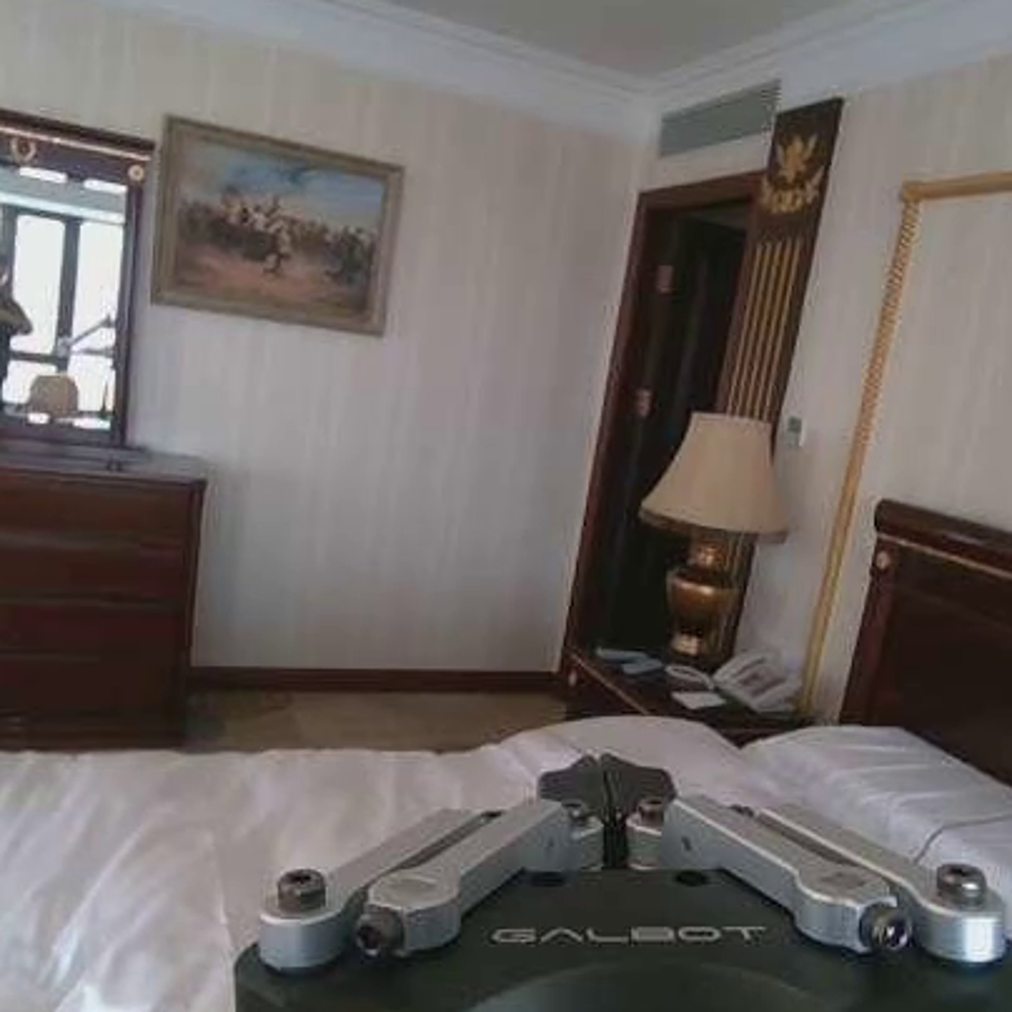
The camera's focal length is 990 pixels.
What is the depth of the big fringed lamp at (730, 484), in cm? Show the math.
Physical span ~ 56.2 cm
Edges: (669, 596), (765, 423)
Span in pixels = sqrt((765 - 669)**2 + (596 - 423)**2) = 198 px
Depth = focal length * physical span / span in pixels = 990 * 56.2 / 198 = 281.0 cm
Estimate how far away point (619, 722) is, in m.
2.157
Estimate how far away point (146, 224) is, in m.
3.208
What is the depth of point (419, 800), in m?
1.720
